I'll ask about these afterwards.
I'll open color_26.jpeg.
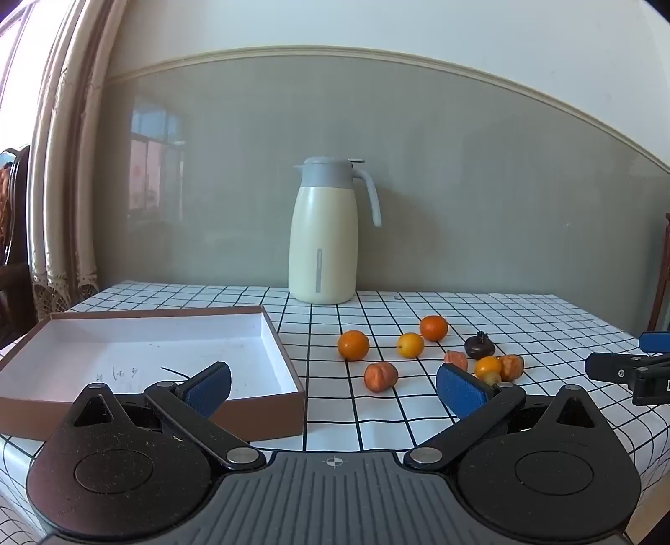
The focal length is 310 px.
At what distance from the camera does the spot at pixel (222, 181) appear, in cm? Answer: The camera is 64.9 cm from the spot at pixel (222, 181).
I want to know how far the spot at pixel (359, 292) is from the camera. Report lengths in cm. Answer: About 68.1 cm.
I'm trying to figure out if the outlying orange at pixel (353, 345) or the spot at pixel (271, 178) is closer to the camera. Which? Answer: That would be the outlying orange at pixel (353, 345).
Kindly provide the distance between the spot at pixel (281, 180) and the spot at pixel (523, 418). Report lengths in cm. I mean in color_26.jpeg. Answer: Approximately 66.6 cm.
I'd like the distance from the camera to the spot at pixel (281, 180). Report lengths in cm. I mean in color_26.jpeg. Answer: About 65.6 cm.
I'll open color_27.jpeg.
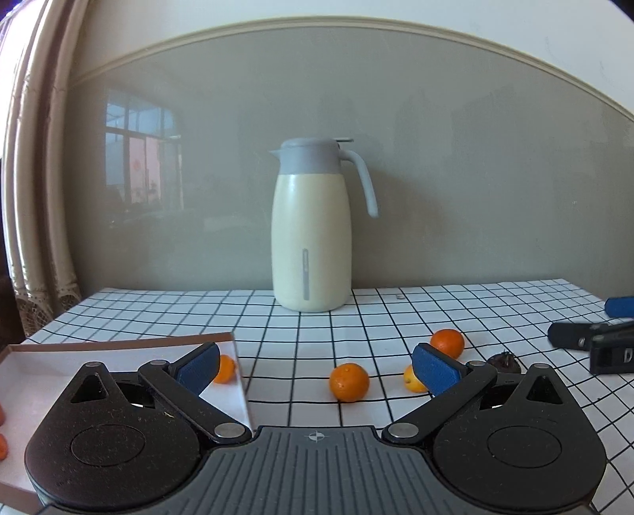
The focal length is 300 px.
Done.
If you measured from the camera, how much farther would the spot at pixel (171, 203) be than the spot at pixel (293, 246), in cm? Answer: Approximately 10.7 cm.
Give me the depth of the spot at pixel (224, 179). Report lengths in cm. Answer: That's 54.5 cm.
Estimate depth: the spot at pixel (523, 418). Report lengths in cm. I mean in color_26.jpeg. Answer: Estimated at 8.0 cm.
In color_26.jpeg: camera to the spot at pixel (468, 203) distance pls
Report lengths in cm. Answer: 68.7 cm or so.
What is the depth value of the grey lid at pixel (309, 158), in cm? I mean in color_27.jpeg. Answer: Estimated at 42.1 cm.
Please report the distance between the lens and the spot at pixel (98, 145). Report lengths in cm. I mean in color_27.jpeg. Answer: The depth is 51.0 cm.
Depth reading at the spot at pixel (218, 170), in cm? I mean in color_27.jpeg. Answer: Looks like 53.9 cm.
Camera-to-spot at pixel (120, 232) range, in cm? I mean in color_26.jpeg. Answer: Maybe 65.6 cm.
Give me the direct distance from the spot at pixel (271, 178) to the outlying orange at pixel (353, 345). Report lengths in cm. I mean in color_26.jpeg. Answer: Approximately 44.6 cm.
